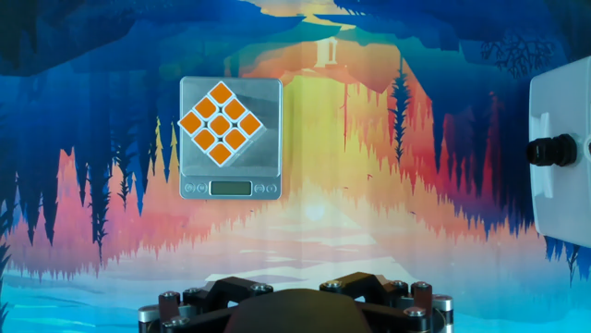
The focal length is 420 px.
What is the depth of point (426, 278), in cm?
45.5
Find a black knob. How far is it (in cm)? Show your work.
Location: (550, 151)
Endpoints: (551, 138), (551, 165)
Span in the image = 165 − 138 = 27 px
Physical span ≈ 2.4 cm
Distance from the camera = focal length × physical span ÷ span in the image = 420 × 2.4 ÷ 27 = 37.3 cm
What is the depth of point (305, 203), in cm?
45.3
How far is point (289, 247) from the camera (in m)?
0.454
